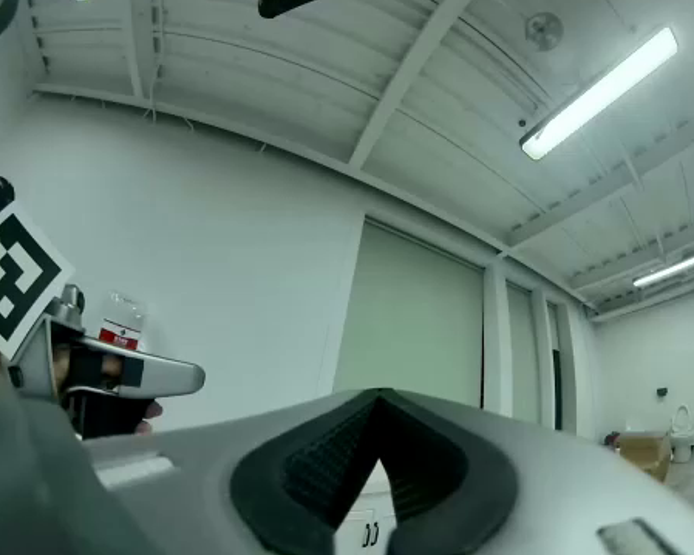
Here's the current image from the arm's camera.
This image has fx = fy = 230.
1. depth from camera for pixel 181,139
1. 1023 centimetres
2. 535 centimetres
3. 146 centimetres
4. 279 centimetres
3
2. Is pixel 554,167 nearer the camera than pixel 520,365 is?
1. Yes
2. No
1
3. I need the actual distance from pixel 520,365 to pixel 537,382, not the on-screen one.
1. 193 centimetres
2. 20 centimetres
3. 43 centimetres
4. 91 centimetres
3
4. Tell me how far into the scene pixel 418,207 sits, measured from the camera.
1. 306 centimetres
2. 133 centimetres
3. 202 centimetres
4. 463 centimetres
3
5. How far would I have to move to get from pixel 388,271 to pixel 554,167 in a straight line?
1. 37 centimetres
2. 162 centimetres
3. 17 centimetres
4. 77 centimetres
2
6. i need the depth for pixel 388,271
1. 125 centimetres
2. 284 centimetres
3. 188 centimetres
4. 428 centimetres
3
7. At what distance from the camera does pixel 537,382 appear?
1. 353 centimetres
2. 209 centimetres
2
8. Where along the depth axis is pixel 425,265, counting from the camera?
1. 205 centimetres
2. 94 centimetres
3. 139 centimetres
1
